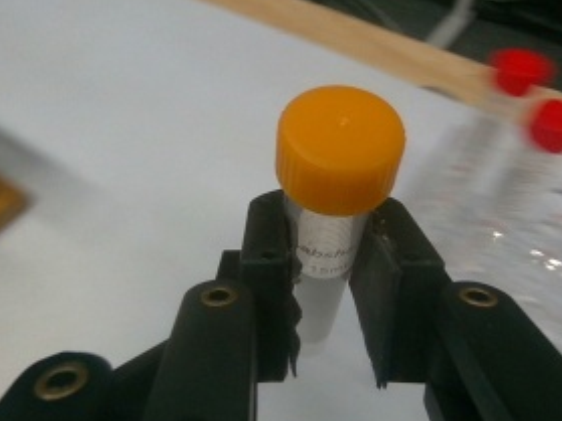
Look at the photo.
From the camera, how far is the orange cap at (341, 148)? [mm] 58 mm
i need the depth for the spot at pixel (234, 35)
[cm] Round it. 40 cm
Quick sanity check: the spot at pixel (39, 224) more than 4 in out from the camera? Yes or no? yes
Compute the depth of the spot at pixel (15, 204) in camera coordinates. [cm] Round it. 27 cm
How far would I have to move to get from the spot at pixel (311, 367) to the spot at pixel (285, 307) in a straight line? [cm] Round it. 17 cm
